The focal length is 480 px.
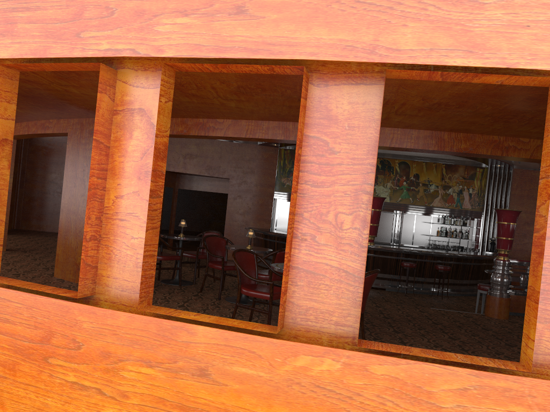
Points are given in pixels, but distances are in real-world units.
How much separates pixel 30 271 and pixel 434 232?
444 inches

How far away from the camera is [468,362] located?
238cm

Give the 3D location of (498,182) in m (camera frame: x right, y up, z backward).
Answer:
(6.54, 0.88, -13.95)

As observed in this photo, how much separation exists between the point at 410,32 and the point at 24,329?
2817 millimetres

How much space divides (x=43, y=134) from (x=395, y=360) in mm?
6801

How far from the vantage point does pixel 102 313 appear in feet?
9.06

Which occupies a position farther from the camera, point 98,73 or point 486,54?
point 98,73

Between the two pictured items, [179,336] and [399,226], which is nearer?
[179,336]

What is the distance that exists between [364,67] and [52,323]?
7.78ft

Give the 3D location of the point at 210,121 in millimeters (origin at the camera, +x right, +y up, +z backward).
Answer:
(-750, 1066, -5568)

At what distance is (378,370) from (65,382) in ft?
6.03

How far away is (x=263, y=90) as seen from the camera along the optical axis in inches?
157

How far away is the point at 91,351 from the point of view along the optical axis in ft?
9.11

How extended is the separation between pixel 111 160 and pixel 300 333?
1.59m

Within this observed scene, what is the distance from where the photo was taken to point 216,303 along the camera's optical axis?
19.8ft

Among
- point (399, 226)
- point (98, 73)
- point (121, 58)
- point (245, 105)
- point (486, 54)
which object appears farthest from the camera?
point (399, 226)

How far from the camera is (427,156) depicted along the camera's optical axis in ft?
46.7

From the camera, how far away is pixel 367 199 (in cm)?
261

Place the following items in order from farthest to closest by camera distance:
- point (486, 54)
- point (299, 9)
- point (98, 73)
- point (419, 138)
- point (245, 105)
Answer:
point (419, 138)
point (245, 105)
point (98, 73)
point (299, 9)
point (486, 54)

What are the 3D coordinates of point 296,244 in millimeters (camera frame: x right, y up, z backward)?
(120, -180, -2690)

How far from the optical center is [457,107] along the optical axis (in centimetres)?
385

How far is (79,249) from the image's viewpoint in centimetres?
645

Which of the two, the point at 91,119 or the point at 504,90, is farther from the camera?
the point at 91,119
